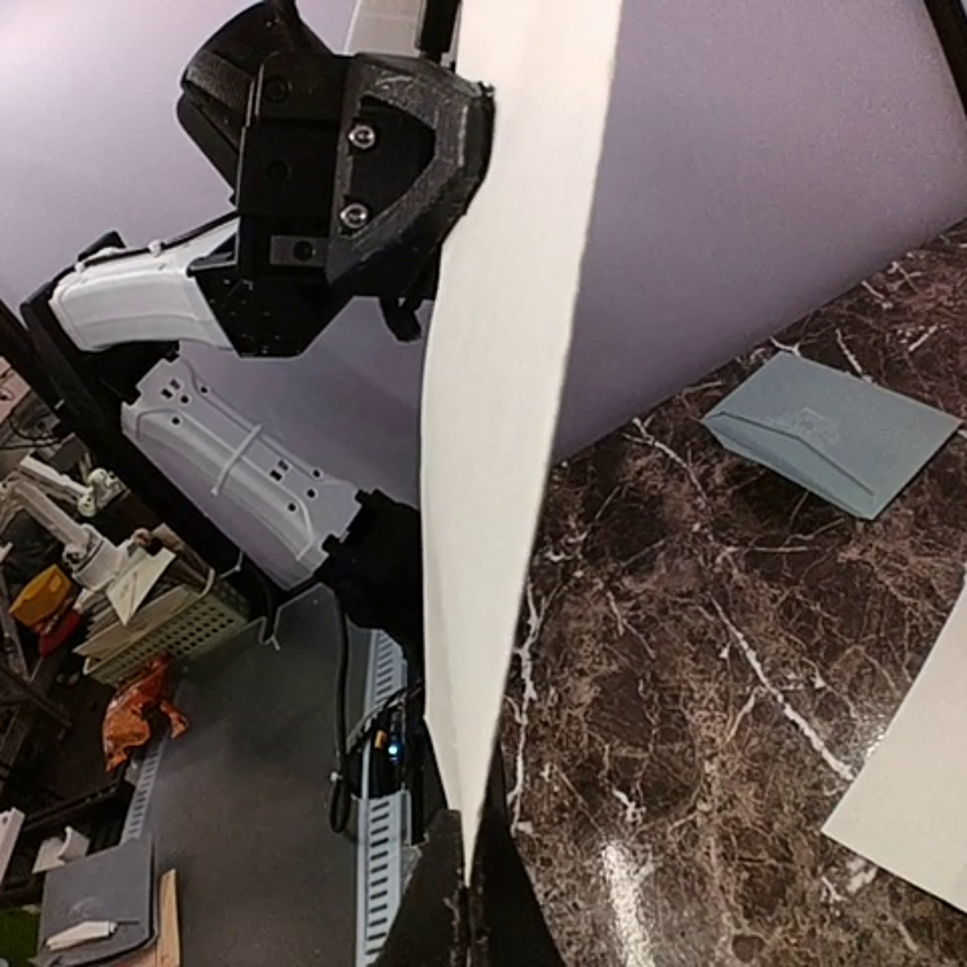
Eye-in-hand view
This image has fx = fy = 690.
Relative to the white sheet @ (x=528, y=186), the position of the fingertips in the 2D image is lower.
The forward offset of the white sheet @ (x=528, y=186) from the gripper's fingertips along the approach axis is 0.040 m.
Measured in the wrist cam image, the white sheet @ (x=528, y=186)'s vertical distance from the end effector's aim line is 0.086 m up.
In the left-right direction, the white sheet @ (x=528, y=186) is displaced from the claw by 0.008 m to the right.
